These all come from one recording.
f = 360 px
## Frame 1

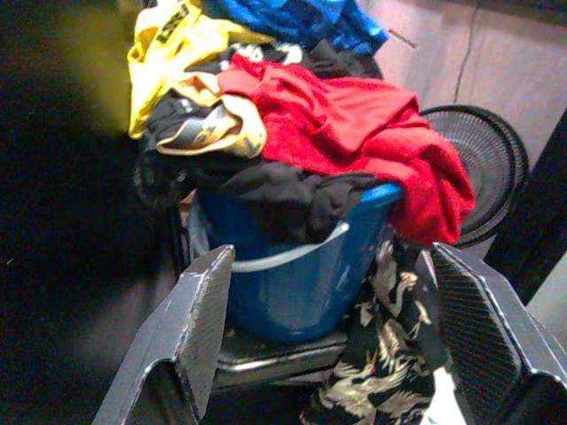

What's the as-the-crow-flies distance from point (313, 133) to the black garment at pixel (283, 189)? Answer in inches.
2.8
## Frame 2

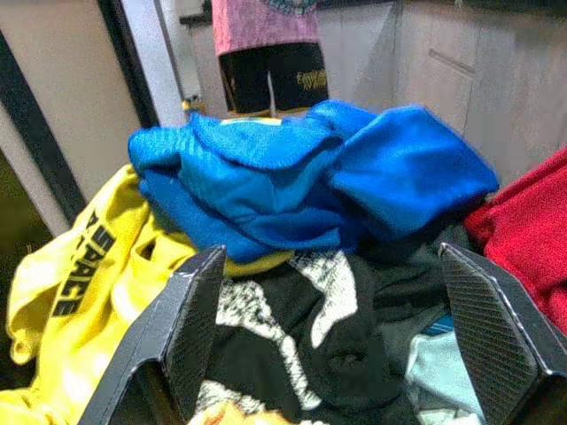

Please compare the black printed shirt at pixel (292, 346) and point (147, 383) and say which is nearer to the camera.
point (147, 383)
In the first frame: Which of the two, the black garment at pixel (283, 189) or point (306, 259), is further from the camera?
point (306, 259)
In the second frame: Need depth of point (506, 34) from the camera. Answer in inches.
35.8
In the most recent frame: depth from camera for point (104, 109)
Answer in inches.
34.8
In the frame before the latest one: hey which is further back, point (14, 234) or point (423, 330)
point (423, 330)
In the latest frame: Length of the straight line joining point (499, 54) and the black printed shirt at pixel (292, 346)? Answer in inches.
41.0
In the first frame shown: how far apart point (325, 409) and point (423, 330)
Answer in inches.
8.5
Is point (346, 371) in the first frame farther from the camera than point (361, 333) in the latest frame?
yes
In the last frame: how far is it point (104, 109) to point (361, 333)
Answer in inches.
35.3
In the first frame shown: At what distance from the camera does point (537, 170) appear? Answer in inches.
26.9
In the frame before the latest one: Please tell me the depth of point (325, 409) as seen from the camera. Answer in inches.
23.4
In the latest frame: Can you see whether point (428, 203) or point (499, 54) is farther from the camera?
point (499, 54)
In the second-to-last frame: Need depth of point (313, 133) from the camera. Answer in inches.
13.5
